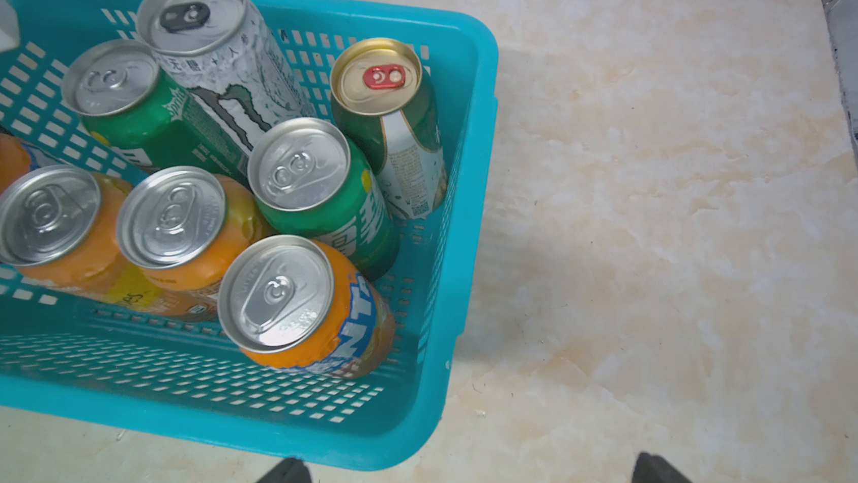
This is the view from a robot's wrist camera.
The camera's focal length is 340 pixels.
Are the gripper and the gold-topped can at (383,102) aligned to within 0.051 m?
no
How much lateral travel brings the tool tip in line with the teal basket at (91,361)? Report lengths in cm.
left 23.3 cm
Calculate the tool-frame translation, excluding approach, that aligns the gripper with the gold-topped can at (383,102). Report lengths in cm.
left 5.3 cm, then up 7.8 cm
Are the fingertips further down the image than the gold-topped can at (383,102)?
yes
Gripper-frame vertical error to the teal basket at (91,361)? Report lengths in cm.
down 5.3 cm
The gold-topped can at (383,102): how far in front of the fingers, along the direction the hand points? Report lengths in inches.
5.8 in
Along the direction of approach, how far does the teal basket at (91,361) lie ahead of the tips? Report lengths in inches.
3.8 in
